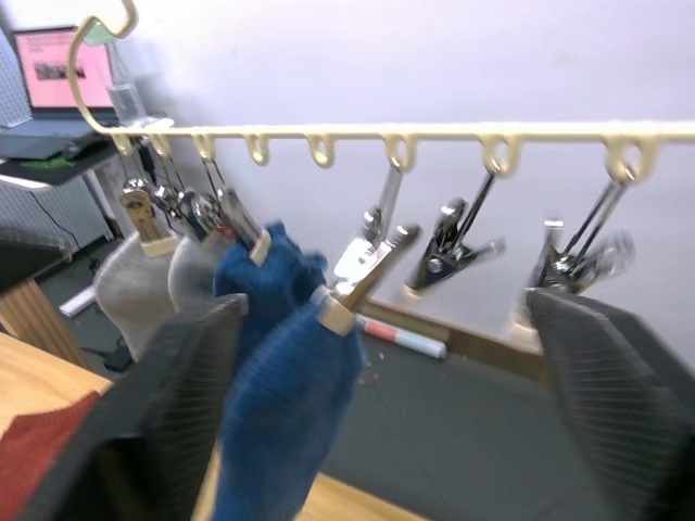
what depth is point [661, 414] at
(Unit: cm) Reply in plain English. It's about 6.3 centimeters away.
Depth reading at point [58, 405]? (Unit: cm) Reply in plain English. About 40.9 centimeters.
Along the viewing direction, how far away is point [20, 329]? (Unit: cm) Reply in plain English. The depth is 48.3 centimeters.
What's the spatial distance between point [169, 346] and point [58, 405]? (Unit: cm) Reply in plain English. Roughly 43.7 centimeters.
